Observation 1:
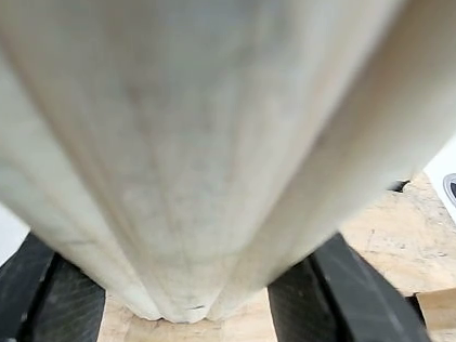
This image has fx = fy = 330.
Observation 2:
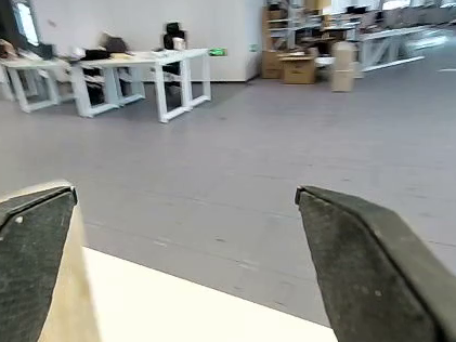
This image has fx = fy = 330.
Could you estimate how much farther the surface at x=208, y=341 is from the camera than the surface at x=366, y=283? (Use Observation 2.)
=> 279 mm
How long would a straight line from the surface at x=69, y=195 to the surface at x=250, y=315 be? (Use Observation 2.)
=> 333 mm
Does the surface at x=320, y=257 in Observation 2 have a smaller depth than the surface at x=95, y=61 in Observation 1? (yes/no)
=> no
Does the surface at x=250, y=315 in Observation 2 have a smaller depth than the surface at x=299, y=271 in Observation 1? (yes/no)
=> no
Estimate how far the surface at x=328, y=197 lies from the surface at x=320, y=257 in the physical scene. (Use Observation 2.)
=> 17 mm
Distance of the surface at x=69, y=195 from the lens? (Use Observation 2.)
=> 94 mm
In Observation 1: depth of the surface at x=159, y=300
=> 80 mm
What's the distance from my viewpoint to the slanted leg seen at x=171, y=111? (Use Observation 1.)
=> 39 mm
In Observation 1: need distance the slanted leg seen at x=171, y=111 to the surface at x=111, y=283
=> 49 mm
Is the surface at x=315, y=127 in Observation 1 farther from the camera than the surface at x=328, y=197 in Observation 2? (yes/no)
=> no
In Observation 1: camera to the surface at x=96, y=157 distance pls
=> 44 mm
